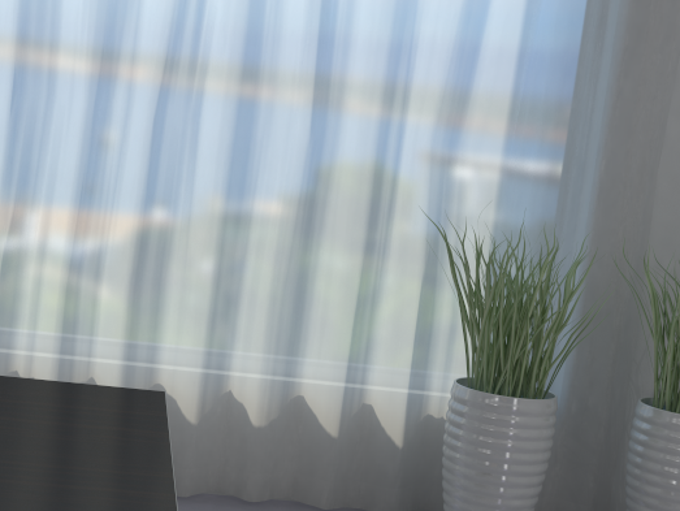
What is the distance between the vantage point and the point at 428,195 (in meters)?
4.60

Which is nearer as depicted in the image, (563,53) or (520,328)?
(520,328)

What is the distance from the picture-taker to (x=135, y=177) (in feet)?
14.5

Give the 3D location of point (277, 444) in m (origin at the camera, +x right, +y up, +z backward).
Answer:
(-0.25, -0.76, -4.63)

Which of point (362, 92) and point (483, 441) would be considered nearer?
point (483, 441)

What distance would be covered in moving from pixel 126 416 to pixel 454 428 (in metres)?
2.26

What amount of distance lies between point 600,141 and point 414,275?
0.95 metres

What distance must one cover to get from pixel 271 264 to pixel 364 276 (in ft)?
1.24

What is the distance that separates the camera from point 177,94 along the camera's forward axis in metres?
4.44

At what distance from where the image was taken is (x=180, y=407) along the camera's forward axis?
4533mm

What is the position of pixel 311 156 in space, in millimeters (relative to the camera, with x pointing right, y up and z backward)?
(-113, 386, -4525)

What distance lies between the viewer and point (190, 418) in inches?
178

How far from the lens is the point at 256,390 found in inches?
180

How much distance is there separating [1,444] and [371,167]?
291cm

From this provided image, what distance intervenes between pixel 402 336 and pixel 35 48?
1.82 metres

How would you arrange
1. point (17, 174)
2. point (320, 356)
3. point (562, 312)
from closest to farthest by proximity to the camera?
point (562, 312) → point (17, 174) → point (320, 356)

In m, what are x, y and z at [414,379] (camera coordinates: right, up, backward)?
(0.30, -0.50, -4.65)

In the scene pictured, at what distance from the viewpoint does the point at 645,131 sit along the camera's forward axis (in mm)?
4752

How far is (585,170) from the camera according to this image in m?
4.74

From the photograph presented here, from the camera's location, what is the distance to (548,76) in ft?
15.5

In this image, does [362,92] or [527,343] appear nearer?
[527,343]

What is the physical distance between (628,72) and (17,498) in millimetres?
3755

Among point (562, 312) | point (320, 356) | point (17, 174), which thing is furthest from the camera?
point (320, 356)
